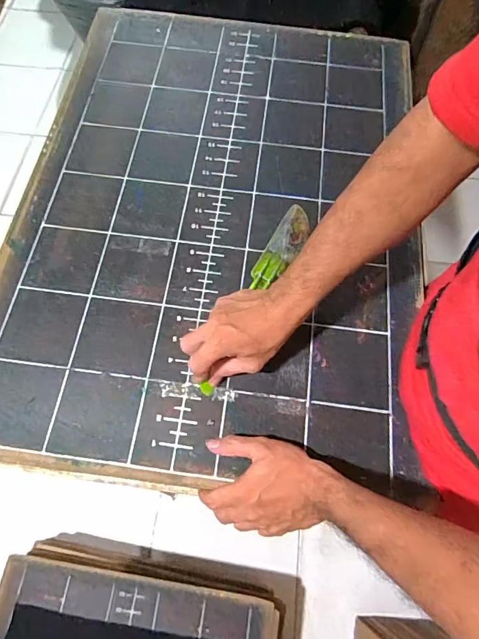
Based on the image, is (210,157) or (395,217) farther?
(210,157)

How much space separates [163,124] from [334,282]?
43.1 centimetres

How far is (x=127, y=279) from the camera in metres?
0.566

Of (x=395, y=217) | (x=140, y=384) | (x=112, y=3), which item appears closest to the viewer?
(x=395, y=217)

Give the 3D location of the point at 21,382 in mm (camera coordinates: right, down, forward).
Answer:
(-272, 75, 520)

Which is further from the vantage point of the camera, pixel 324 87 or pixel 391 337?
pixel 324 87

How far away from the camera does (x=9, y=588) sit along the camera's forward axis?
3.063 feet

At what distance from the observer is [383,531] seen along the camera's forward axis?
14.42 inches

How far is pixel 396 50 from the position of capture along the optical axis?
0.729 metres

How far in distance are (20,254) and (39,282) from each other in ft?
0.195

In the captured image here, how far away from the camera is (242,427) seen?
51.1 cm

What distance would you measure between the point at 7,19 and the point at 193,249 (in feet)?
7.269

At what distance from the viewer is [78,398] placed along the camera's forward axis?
0.515 meters

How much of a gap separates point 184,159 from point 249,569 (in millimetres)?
1068

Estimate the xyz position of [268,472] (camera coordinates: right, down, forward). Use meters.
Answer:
(0.030, 0.160, 0.459)

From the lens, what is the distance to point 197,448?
1.637ft

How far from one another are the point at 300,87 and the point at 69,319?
1.789 ft

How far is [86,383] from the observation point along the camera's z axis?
521 mm

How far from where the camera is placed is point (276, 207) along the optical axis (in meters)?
0.608

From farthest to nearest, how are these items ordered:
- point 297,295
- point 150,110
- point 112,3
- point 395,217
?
point 112,3 → point 150,110 → point 297,295 → point 395,217

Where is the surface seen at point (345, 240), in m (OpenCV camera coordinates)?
(0.103, -0.080, 0.399)

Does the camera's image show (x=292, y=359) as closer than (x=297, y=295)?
No

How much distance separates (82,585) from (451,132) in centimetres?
109.6
